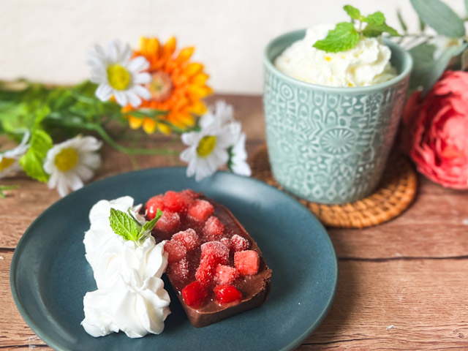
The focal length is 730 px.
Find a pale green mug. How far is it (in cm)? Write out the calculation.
Pixel: (330, 129)
Endpoints: (269, 148), (404, 103)
Size in pixels = sqrt((404 - 269)^2 + (148 - 103)^2) = 142 px
Actual size ≈ 8.2 cm
Distance = focal length * actual size / size in pixels = 730 * 8.2 / 142 = 42.2 cm
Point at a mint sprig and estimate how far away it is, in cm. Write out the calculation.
Pixel: (353, 34)
Endpoints: (314, 46), (385, 20)
Size in pixels = sqrt((385 - 314)^2 + (46 - 20)^2) = 76 px
Actual size ≈ 4.1 cm
Distance = focal length * actual size / size in pixels = 730 * 4.1 / 76 = 39.4 cm
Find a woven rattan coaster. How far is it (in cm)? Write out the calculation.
Pixel: (363, 208)
Endpoints: (253, 175), (412, 199)
Size in pixels = sqrt((412 - 253)^2 + (199 - 175)^2) = 161 px
Actual size ≈ 10.0 cm
Distance = focal length * actual size / size in pixels = 730 * 10.0 / 161 = 45.3 cm
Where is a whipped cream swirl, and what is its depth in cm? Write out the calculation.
Pixel: (123, 277)
Endpoints: (110, 201), (134, 337)
Size in pixels = sqrt((134 - 110)^2 + (337 - 201)^2) = 138 px
Actual size ≈ 6.6 cm
Distance = focal length * actual size / size in pixels = 730 * 6.6 / 138 = 34.9 cm
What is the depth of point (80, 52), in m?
0.569
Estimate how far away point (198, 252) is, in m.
0.368
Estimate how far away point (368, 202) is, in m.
0.447
